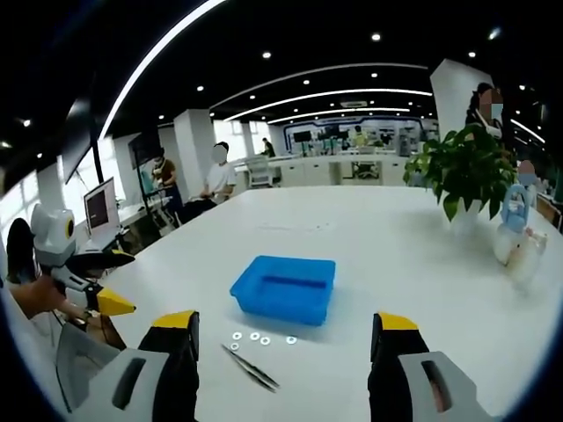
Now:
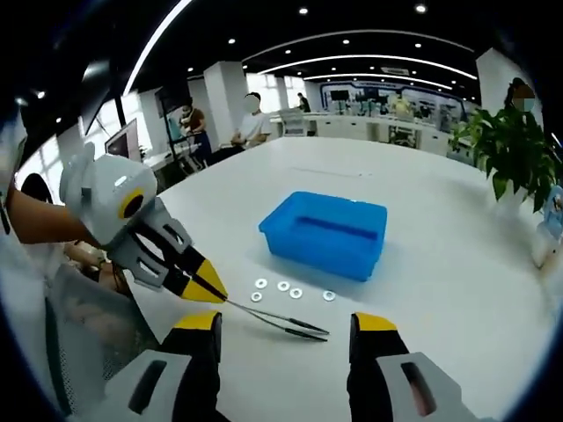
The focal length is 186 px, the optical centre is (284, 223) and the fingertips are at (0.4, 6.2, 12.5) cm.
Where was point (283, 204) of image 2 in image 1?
[249, 268]
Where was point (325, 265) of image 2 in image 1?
[286, 317]
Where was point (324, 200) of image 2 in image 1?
[282, 261]
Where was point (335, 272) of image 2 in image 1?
[294, 321]
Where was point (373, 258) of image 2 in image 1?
[321, 307]
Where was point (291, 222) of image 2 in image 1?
[257, 283]
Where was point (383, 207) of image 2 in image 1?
[332, 261]
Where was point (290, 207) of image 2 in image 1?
[255, 270]
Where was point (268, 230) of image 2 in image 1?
[238, 294]
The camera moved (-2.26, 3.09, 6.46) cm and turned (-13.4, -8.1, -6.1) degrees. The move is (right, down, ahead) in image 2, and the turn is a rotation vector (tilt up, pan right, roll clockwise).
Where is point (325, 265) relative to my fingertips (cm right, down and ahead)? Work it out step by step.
Same point in image 1: (286, 317)
Lens distortion: too large to triangulate
Estimated depth ≈ 23.7 cm
Right of the camera ≈ 5.5 cm
Down from the camera ≈ 5.6 cm
From the fingertips = (right, down, depth) - fingertips = (5.5, 5.6, 23.7) - (0.4, 6.2, 12.5) = (5.1, -0.6, 11.2) cm
Between the fingers? no
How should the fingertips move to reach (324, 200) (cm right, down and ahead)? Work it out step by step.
Same point in image 1: (282, 261)
Lens distortion: too large to triangulate
Estimated depth ≈ 30.9 cm
Right of the camera ≈ 6.8 cm
Down from the camera ≈ -3.9 cm
From the fingertips = (right, down, depth) - fingertips = (6.8, -3.9, 30.9) - (0.4, 6.2, 12.5) = (6.4, -10.1, 18.4) cm
Between the fingers? no
